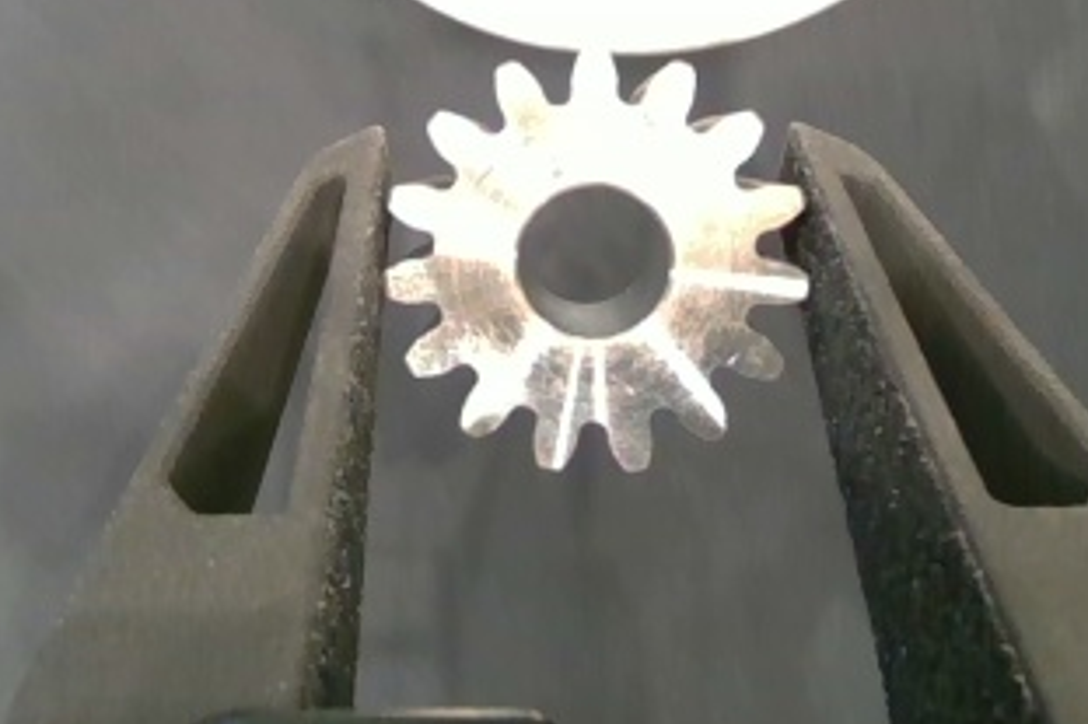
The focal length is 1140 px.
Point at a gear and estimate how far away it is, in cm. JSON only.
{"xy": [613, 358], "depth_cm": 11.1}
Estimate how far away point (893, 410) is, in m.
0.087
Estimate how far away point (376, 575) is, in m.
0.210
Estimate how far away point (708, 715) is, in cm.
20.7
